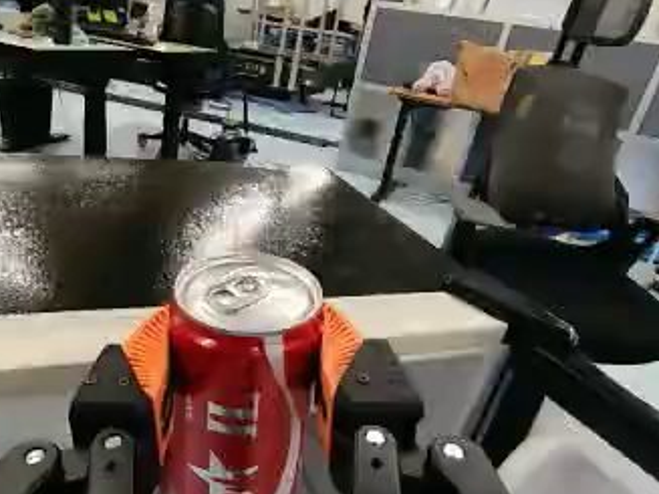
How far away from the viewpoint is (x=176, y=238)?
41.5cm

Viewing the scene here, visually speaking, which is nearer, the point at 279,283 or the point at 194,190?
the point at 279,283

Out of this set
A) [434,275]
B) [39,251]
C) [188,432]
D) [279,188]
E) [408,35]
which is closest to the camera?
[188,432]

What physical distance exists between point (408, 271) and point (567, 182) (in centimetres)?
129.7

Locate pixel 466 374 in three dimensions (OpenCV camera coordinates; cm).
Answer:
(10.7, 10.3, 41.2)

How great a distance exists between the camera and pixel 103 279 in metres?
0.33

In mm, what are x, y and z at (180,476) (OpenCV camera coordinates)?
(-60, 93, 187)

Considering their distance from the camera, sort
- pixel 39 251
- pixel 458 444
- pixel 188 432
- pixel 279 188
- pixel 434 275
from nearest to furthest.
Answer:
pixel 458 444 < pixel 188 432 < pixel 39 251 < pixel 434 275 < pixel 279 188

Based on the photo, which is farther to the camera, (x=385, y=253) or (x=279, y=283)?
(x=385, y=253)

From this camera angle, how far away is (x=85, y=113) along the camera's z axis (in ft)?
6.56

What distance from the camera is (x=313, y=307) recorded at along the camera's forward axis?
0.575ft

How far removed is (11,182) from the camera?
0.44 meters

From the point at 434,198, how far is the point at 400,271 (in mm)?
3373

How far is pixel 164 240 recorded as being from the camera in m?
0.41

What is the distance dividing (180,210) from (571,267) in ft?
4.51

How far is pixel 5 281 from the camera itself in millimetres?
300

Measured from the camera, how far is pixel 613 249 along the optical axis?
163.4 centimetres

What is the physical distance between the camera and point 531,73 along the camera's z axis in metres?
1.52

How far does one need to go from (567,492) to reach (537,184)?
4.342ft

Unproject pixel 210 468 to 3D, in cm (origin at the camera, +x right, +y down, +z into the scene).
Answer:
(-4.6, 8.6, 18.1)

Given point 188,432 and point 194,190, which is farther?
point 194,190

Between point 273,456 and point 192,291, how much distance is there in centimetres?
7.2

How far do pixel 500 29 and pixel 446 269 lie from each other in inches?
129.54
